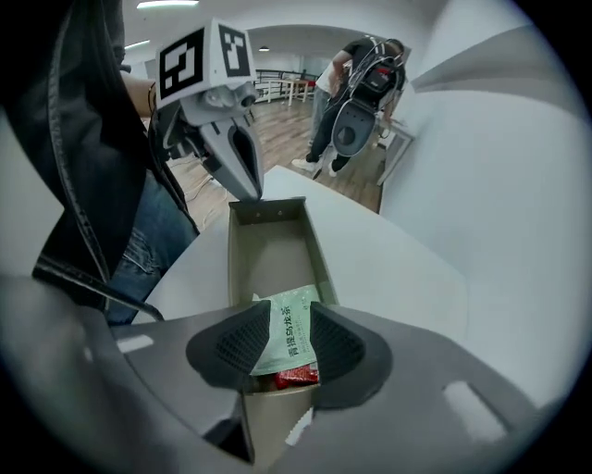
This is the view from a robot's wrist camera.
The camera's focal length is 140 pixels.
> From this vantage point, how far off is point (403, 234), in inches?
10.4 in
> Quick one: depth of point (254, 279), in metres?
0.181 m
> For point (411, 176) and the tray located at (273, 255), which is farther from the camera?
point (411, 176)
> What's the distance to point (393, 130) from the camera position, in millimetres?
1084 mm
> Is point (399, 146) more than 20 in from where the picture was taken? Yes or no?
yes
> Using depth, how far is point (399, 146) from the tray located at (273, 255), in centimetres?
197.1 cm
